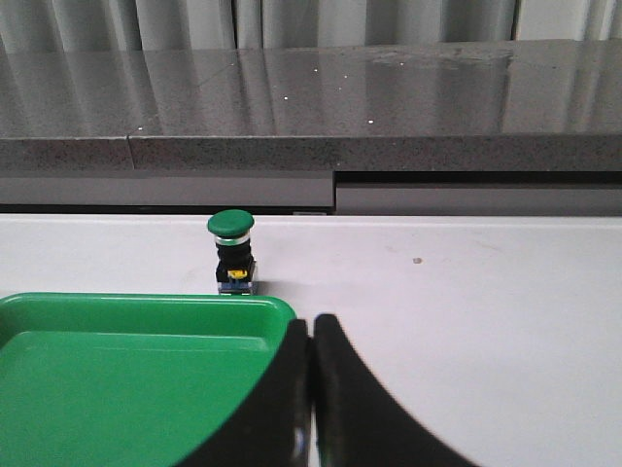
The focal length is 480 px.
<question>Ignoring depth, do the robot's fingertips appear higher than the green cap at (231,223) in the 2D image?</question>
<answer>no</answer>
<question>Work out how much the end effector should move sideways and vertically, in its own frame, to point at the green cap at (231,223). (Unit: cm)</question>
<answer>6.7 left / 6.7 down</answer>
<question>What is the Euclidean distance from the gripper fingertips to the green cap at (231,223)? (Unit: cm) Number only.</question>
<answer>28.3</answer>
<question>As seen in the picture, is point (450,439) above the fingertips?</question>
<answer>no</answer>
